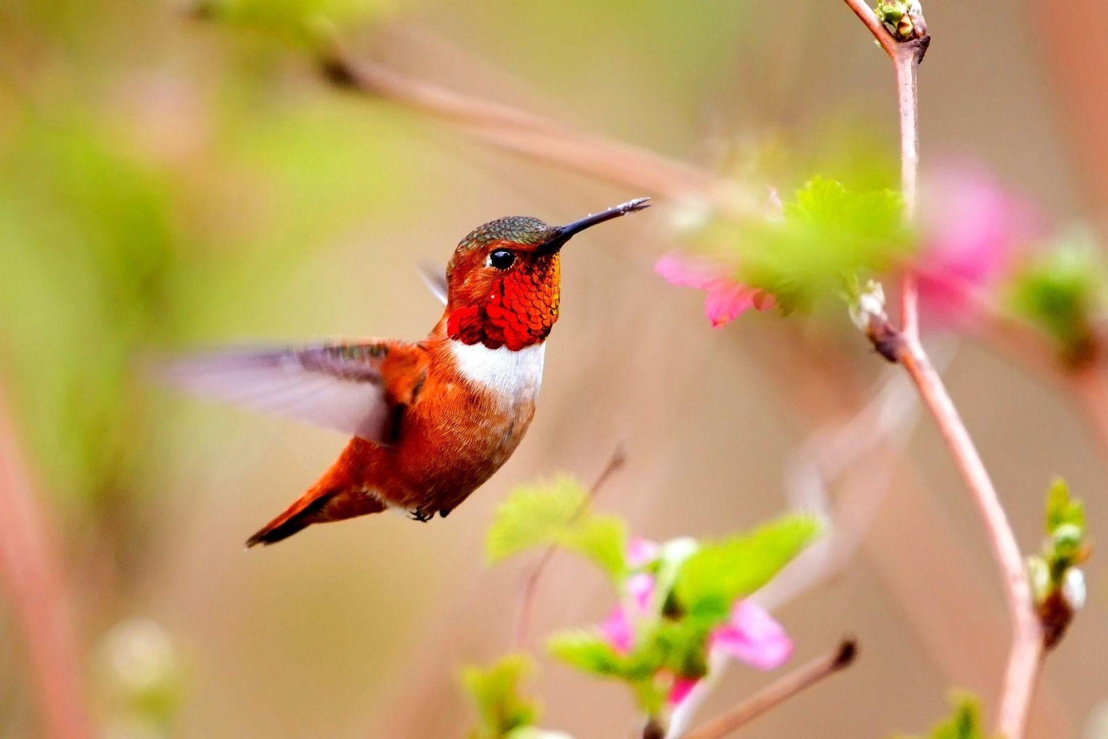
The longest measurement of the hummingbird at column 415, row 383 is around 8 centimeters.
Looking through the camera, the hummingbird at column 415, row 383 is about 30 centimeters away.
